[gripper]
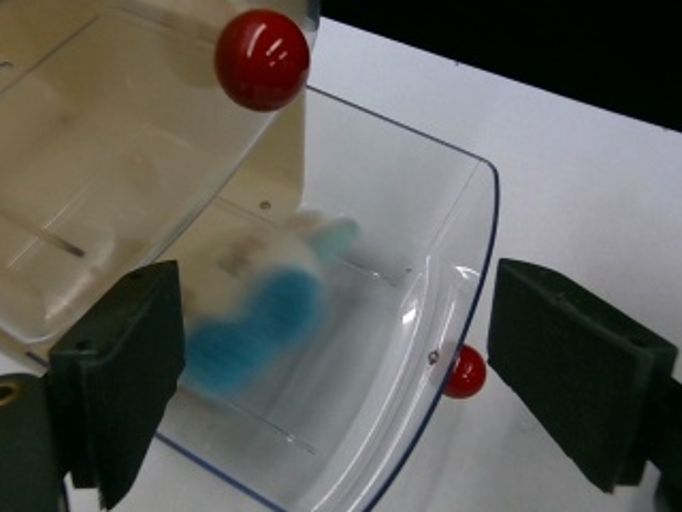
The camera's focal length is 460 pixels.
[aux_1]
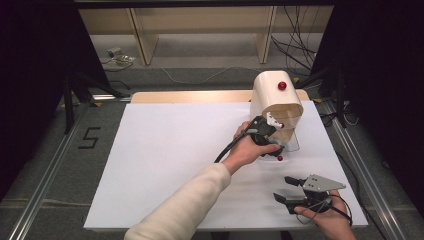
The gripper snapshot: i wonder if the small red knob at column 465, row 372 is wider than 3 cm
no
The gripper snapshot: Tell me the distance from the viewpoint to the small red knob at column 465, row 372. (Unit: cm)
approximately 14.1 cm
